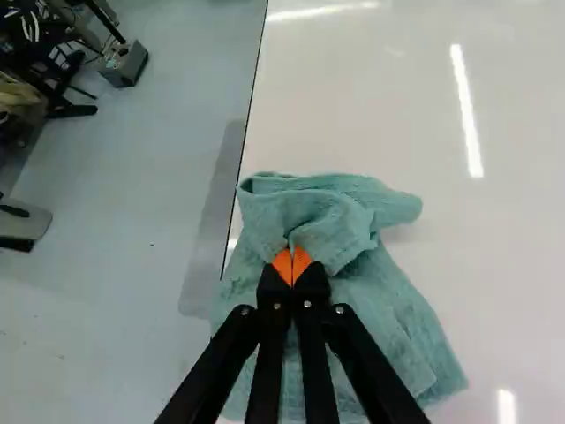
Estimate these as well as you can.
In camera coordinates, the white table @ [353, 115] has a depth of 25.6 centimetres.
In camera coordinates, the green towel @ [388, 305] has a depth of 16.3 centimetres.
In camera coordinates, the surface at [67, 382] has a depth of 100.4 centimetres.
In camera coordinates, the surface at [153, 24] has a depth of 194.5 centimetres.
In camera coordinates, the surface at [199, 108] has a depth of 141.9 centimetres.
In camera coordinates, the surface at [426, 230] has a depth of 19.2 centimetres.
